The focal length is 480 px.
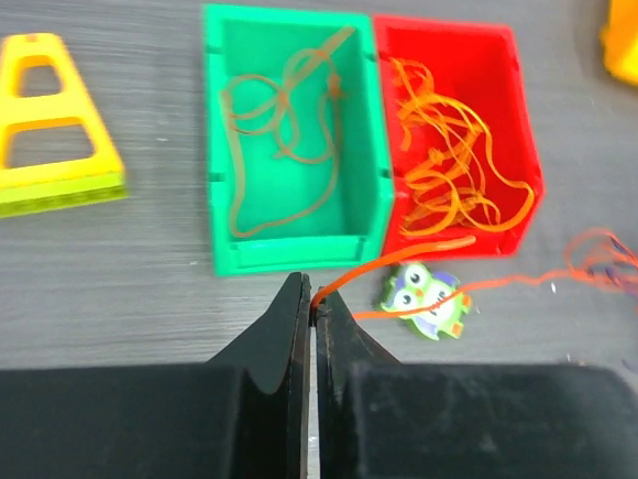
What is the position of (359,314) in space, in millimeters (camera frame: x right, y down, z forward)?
(32, 59, 379)

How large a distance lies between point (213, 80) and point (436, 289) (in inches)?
8.98

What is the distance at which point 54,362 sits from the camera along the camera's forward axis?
1.073 ft

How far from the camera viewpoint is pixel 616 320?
434 mm

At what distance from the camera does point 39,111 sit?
345mm

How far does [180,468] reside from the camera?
3.0cm

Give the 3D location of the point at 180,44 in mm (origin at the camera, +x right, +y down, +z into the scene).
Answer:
(-116, -163, 397)

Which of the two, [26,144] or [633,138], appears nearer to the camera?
[26,144]

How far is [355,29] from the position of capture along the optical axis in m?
0.346

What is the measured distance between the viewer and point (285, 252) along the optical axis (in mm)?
336

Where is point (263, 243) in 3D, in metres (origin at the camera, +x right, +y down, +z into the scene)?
(-0.038, 0.003, 0.330)

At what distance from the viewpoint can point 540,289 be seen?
0.423 m

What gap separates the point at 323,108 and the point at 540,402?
39.6 cm

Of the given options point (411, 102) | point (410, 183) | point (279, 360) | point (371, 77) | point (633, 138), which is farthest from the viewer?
point (633, 138)

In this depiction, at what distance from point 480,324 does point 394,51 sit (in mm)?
237

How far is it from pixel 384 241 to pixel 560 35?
0.328 meters

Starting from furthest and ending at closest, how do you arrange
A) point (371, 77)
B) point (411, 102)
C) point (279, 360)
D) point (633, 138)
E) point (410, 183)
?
point (633, 138) > point (410, 183) > point (411, 102) > point (371, 77) > point (279, 360)

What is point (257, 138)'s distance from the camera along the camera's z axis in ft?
1.283

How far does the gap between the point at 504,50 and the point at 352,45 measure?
0.124 meters

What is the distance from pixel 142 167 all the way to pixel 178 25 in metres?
0.130

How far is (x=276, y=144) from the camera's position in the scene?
1.293ft

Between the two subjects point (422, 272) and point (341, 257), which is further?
point (422, 272)
